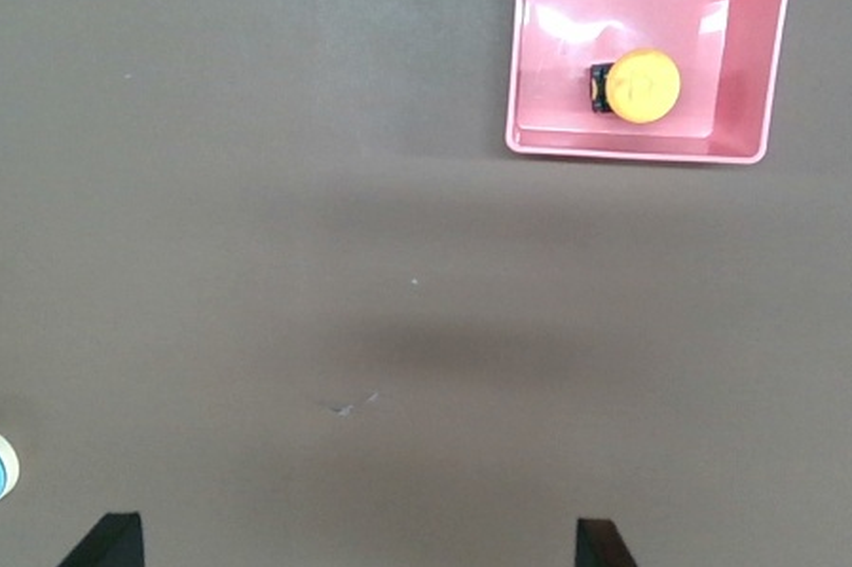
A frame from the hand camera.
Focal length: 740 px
> width check, the yellow button @ column 644, row 78 vs 1 inch: is it wider
yep
> Camera distance of the pink box @ column 589, row 6?
18.1 inches
> Please report the distance between the lens and the yellow button @ column 644, row 78.
15.4 inches
